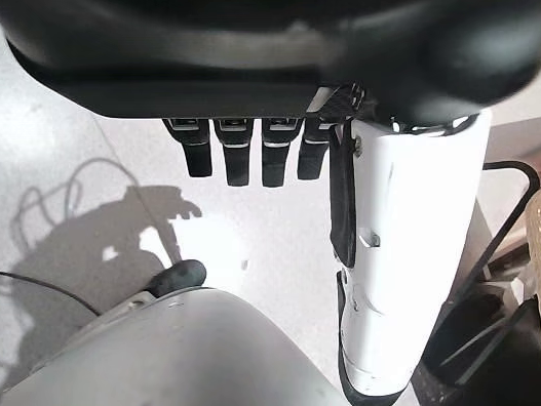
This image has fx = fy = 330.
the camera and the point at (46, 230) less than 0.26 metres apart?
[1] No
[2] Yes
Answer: [1] No
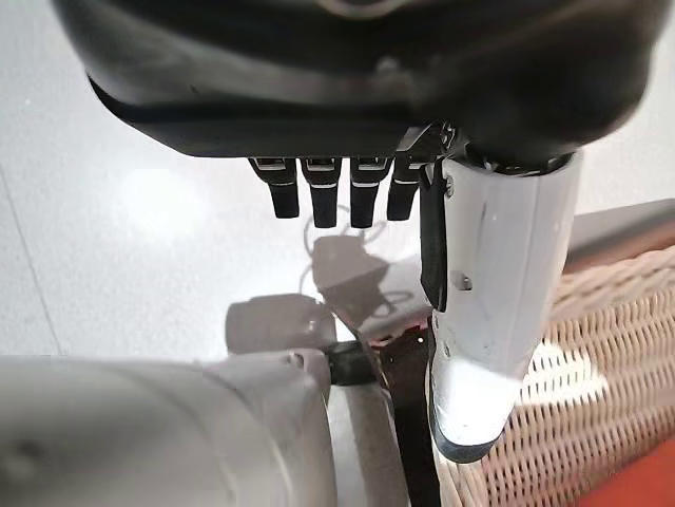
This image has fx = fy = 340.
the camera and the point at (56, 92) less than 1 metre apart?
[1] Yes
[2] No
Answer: [1] Yes
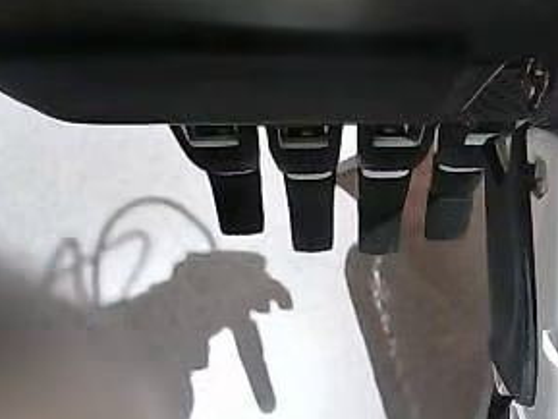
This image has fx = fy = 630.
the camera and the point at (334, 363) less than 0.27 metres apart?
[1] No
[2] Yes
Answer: [1] No
